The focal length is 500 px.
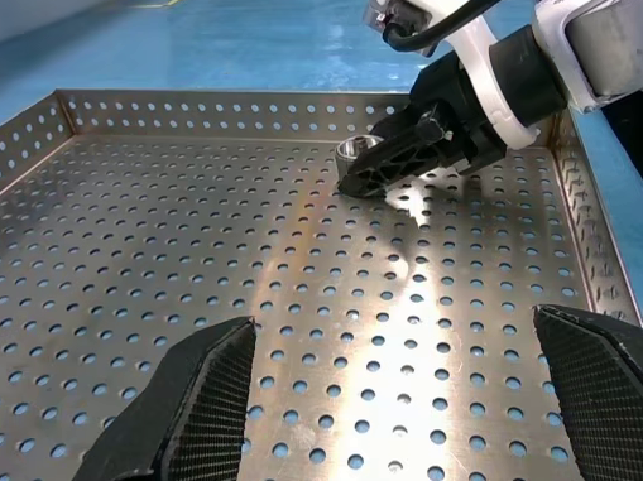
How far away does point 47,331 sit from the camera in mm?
270

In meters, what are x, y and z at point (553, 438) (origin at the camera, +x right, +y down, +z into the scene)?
(0.094, 0.080, 0.191)

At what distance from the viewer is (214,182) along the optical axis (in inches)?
14.70

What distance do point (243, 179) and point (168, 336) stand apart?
151mm

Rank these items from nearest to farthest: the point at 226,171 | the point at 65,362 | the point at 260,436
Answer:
1. the point at 260,436
2. the point at 65,362
3. the point at 226,171

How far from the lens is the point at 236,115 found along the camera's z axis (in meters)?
0.42

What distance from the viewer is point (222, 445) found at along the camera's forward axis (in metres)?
0.08

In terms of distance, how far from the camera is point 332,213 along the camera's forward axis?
1.068 ft

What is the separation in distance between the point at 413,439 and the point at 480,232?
14.1cm

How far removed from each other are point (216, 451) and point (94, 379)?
19.1cm

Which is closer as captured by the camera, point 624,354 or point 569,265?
point 624,354

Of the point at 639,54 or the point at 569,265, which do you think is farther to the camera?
the point at 569,265

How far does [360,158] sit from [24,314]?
21.7 centimetres

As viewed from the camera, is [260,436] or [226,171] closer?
[260,436]

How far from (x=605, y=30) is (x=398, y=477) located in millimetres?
217

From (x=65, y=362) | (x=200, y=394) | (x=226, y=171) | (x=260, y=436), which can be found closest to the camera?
(x=200, y=394)

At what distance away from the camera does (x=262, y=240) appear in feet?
1.02

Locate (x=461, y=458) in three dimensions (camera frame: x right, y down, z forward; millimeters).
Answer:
(55, 87, 189)

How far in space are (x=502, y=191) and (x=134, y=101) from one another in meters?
0.32

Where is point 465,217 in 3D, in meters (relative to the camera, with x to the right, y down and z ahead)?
(0.090, -0.014, 0.307)

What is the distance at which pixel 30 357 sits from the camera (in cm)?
25.6

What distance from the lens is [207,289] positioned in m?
0.28

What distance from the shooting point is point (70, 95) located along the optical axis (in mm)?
453
